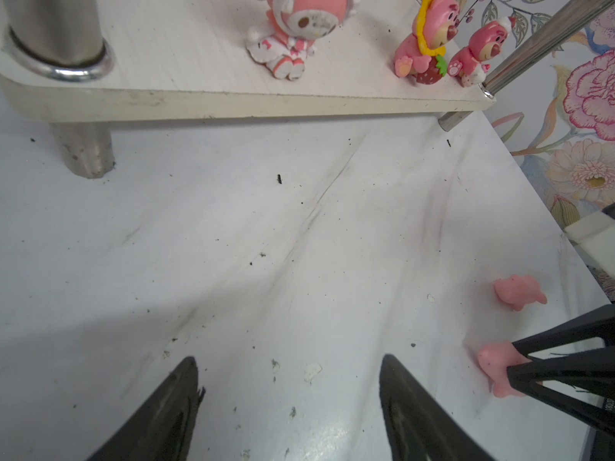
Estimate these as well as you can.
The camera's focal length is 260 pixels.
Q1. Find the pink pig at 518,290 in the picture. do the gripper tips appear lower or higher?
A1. Lower.

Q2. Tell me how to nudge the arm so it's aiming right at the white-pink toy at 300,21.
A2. Right: 0.6 centimetres; up: 11.2 centimetres.

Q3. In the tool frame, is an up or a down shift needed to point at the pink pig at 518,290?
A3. Down.

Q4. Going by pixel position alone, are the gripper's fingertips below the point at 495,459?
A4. No.

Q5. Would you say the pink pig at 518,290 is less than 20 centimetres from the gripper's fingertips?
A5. No.

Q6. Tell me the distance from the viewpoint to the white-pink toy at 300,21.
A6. 12.1 centimetres.

